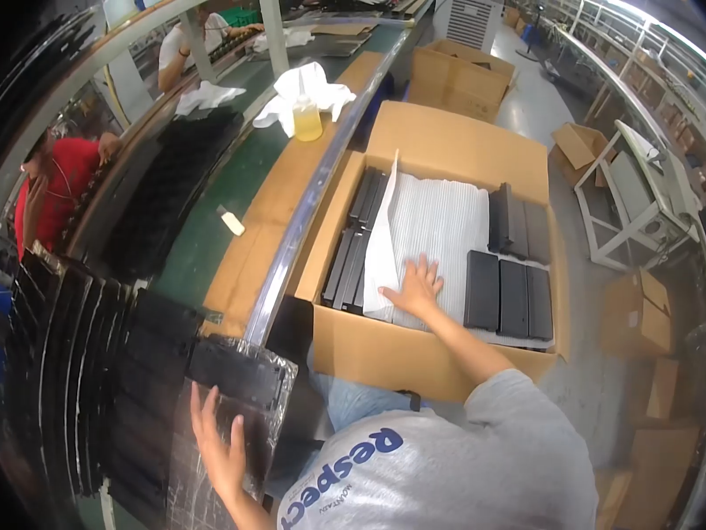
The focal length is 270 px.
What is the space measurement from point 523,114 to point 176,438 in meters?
2.965

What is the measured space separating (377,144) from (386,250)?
12.18 inches

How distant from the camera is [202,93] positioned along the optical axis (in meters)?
0.726

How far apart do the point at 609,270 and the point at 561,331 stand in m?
1.277

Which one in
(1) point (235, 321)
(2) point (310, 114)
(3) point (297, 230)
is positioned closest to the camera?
(1) point (235, 321)

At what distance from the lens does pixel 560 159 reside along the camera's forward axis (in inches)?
57.97

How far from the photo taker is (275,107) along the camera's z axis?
1.944ft

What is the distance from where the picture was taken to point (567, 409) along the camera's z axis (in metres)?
0.955

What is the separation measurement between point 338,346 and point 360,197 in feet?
1.160

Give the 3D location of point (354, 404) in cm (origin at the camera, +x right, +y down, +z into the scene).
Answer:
(0.0, 30.3, 53.6)

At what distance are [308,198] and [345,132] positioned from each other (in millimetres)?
219

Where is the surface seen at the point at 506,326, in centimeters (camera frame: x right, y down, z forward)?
(31.2, 12.4, 47.9)

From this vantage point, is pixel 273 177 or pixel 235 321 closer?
pixel 235 321

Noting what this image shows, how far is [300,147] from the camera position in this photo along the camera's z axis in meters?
0.588

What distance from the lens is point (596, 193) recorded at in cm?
137.5

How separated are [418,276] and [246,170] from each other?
1.468 feet

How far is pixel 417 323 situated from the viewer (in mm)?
508

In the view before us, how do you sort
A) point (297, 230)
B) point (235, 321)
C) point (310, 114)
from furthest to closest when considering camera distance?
point (310, 114) → point (297, 230) → point (235, 321)

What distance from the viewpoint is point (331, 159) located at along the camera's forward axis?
569 mm

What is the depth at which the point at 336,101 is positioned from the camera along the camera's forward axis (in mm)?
602

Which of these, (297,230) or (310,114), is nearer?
(297,230)

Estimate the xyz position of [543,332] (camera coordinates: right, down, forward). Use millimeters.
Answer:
(413, 146, 472)
